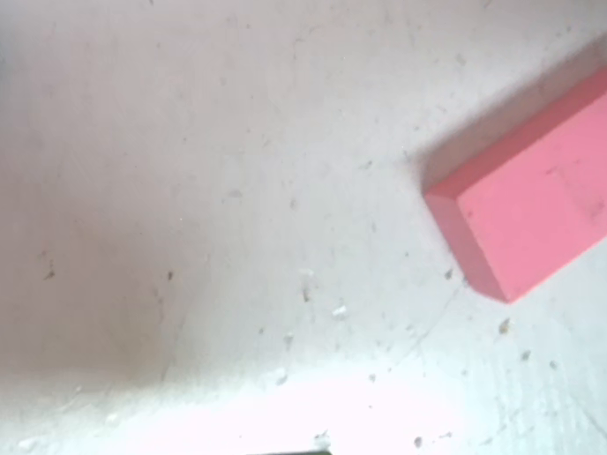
how far away is the spot at (590, 159) from the camera in this shot
In inches, please.

6.1

the depth at the spot at (430, 210)? In inches, please.

6.3

How far from the camera would you say the spot at (600, 366) is? In inches, please.

7.1

What's the distance from my viewpoint to the spot at (189, 324)? In inches, please.

5.6

Distance of the spot at (132, 179) from the lens? In inches, please.

5.3

What is the distance between the spot at (189, 324) and the spot at (590, 159), measured point to point? In inches, please.

3.9

Could you estimate how far the spot at (482, 226) is from the camera? In inches, please.

5.8

Tell me the distance from the viewpoint to the spot at (354, 44). In inches, please.

5.8

